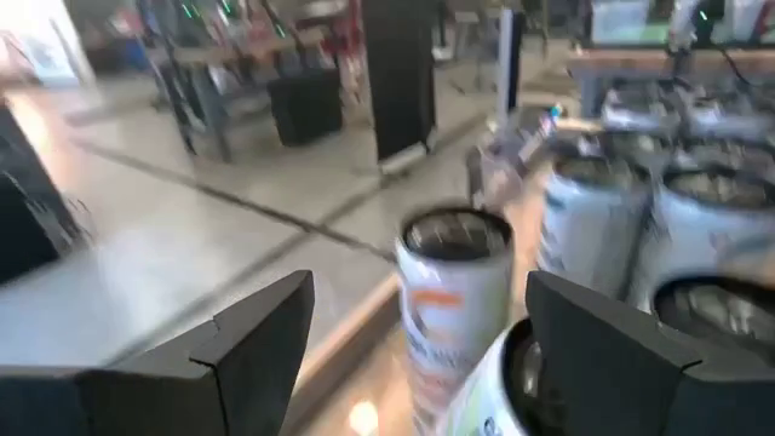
(1) How big is the gap between the gripper tips and the soda can at pixel (711, 219) in centimeters? Round it.
Solution: 17 cm
